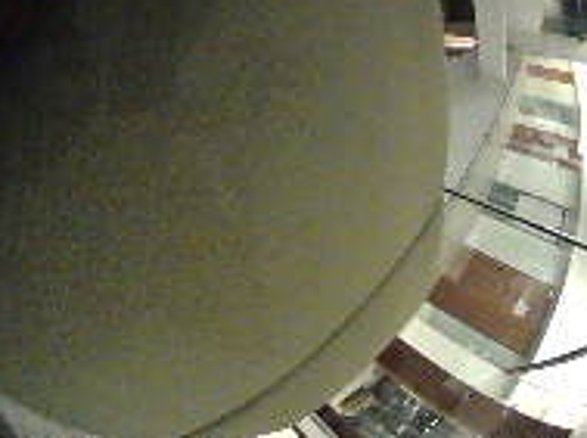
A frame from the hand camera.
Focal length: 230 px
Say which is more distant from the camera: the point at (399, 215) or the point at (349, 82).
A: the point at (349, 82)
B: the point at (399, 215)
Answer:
B: the point at (399, 215)
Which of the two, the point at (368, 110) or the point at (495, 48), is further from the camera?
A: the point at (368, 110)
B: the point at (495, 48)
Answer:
B: the point at (495, 48)
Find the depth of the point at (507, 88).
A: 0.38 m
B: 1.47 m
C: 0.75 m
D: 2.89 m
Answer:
D: 2.89 m
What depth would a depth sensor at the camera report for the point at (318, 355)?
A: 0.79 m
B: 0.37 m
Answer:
B: 0.37 m
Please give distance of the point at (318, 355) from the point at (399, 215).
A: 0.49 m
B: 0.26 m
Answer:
B: 0.26 m
